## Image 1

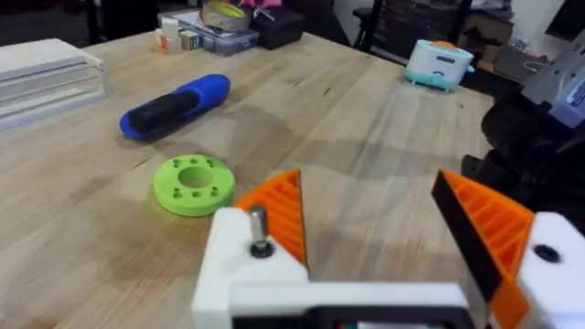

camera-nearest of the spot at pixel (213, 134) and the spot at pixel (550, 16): the spot at pixel (213, 134)
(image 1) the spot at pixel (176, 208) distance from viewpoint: 347 millimeters
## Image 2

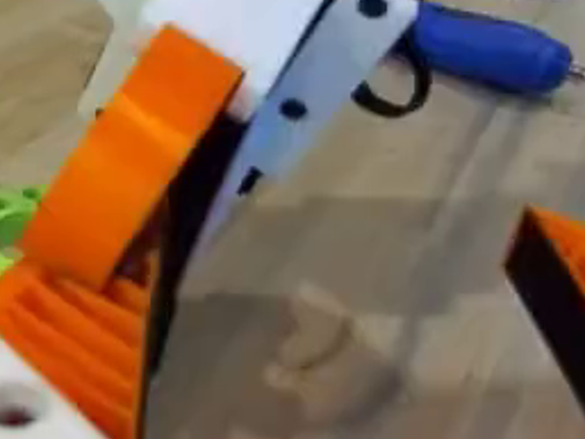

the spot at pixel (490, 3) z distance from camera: 757 millimeters
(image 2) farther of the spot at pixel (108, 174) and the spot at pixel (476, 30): the spot at pixel (476, 30)
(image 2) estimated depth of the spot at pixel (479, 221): 499 millimeters
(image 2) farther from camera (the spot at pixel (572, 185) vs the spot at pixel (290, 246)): the spot at pixel (572, 185)
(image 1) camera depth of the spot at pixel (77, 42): 2559 millimeters
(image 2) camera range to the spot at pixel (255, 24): 184 millimeters
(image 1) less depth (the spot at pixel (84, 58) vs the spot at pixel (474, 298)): the spot at pixel (474, 298)
